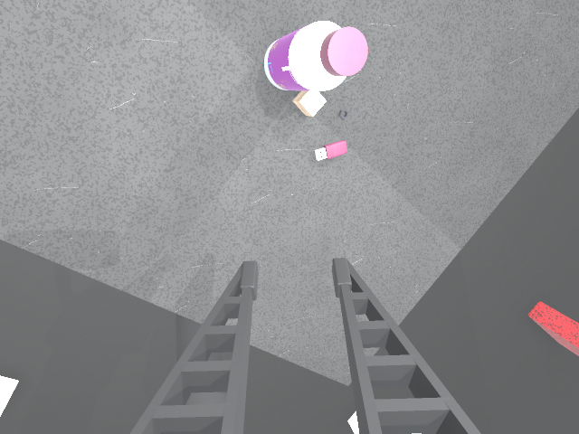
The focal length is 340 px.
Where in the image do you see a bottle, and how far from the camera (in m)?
[316,57], 0.241 m

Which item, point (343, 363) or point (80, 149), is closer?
point (80, 149)

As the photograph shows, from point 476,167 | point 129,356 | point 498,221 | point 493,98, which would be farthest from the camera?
point 498,221

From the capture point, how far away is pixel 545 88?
1.520 feet

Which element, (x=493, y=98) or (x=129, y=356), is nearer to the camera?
(x=493, y=98)

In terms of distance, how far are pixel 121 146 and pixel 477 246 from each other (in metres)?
1.773

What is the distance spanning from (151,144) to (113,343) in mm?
1189

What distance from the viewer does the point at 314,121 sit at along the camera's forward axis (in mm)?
376

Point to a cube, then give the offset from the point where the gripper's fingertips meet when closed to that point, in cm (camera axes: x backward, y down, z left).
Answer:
(309,102), offset (-19.5, -14.0, -1.8)

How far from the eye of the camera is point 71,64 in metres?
0.291

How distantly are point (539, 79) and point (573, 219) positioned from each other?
1.878 meters

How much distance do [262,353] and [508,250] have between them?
1.381 metres

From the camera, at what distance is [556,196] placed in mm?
1752

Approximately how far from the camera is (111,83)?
30.4cm

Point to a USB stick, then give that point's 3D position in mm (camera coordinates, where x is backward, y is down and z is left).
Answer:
[331, 150], at (-386, -76, -48)

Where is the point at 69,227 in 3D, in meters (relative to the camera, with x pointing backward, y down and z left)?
(-0.334, 0.010, 0.219)

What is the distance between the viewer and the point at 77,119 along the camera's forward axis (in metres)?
0.306

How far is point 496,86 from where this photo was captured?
17.19 inches

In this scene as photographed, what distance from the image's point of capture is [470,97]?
430mm

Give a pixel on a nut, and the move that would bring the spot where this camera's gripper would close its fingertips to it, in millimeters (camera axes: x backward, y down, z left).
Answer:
(346, 113), offset (-232, -140, -62)

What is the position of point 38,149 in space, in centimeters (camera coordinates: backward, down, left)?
(-30.4, -6.1, 22.7)
